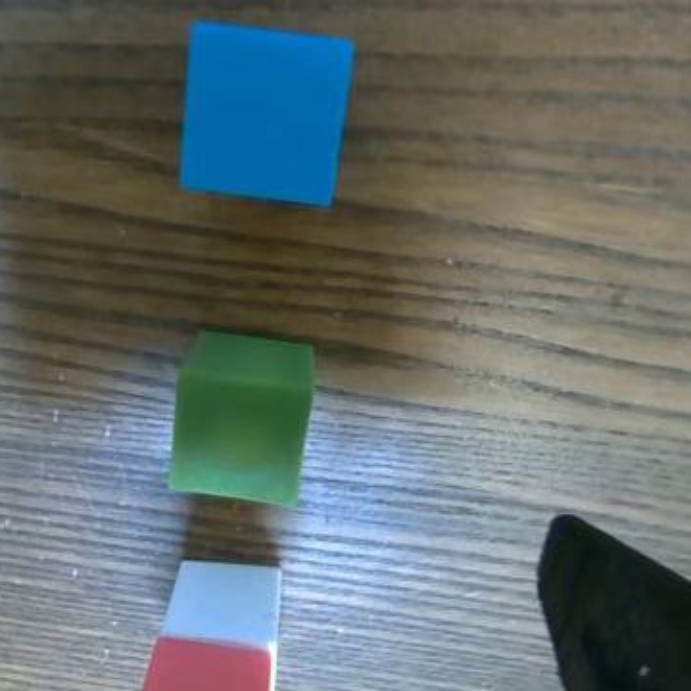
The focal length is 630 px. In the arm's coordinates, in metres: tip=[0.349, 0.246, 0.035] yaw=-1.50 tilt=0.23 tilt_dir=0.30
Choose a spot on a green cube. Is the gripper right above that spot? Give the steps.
Green cube: at (242, 417)
Going straight down, the gripper lands at: (273, 474)
Gap right in the picture ≈ -0.006 m
Gap up in the picture ≈ 0.012 m
Picture right, in the arm's axes = (cos(yaw), sin(yaw)) = (cos(-1.50), sin(-1.50)) = (0.071, -0.997)
Picture up, in the arm's axes = (-sin(yaw), cos(yaw)) = (0.997, 0.071)
Move = gap right × picture right + gap up × picture up = -0.006 × (0.071, -0.997) + 0.012 × (0.997, 0.071) = (0.012, 0.007) m
New position = tip + move = (0.349, 0.246) + (0.012, 0.007) = (0.361, 0.253) m
Distance to move = √(0.012² + 0.007²) = 0.014 m
Lined up (within 0.02 m)? 0.014 < 0.02, so yes
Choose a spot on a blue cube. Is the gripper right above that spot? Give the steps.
Blue cube: at (267, 112)
Going straight down, the gripper lands at: (273, 474)
Gap right in the picture ≈ -0.002 m
Gap up in the picture ≈ 0.066 m
Picture right, in the arm's axes = (cos(yaw), sin(yaw)) = (cos(-1.50), sin(-1.50)) = (0.071, -0.997)
Picture up, in the arm's axes = (-sin(yaw), cos(yaw)) = (0.997, 0.071)
Move = gap right × picture right + gap up × picture up = -0.002 × (0.071, -0.997) + 0.066 × (0.997, 0.071) = (0.066, 0.007) m
New position = tip + move = (0.349, 0.246) + (0.066, 0.007) = (0.415, 0.253) m
Distance to move = √(0.066² + 0.007²) = 0.066 m
Lined up (within 0.02 m)? 0.066 ≥ 0.02, so no
